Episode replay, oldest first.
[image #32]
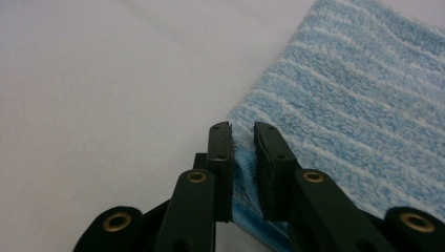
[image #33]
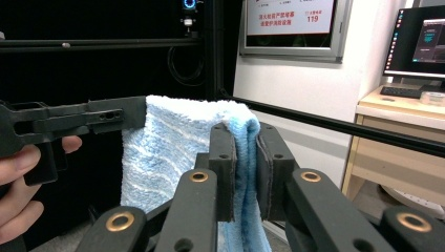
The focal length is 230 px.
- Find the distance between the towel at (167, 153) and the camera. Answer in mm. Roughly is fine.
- 176 mm
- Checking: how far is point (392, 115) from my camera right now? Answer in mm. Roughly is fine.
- 1012 mm
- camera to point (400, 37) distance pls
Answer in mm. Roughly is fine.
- 1244 mm
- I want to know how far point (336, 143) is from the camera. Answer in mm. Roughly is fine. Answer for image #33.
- 1232 mm
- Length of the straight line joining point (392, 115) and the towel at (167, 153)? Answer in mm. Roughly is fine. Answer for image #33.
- 1163 mm
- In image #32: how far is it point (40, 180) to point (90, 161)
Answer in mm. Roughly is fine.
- 26 mm
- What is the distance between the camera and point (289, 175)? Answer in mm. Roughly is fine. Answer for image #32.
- 73 mm
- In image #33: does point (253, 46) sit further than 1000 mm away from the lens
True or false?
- true
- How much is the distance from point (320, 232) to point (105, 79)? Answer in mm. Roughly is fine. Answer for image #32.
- 158 mm
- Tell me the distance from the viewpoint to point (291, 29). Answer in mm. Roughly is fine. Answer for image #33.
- 1217 mm
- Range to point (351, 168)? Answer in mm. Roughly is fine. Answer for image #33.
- 1229 mm
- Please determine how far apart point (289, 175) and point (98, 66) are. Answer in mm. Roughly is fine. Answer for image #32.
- 156 mm
